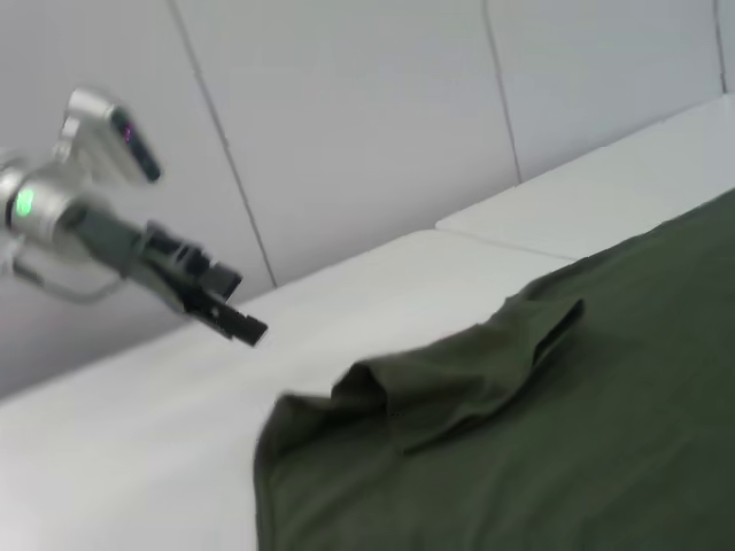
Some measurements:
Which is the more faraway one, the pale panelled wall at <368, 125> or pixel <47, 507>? the pale panelled wall at <368, 125>
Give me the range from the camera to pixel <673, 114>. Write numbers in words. one hundred fourteen centimetres
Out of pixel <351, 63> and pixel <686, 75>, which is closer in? pixel <351, 63>
